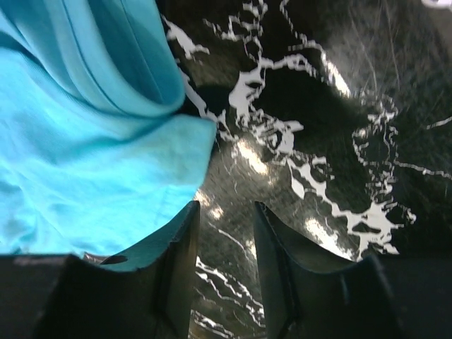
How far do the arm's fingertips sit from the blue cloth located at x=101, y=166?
7.0 centimetres
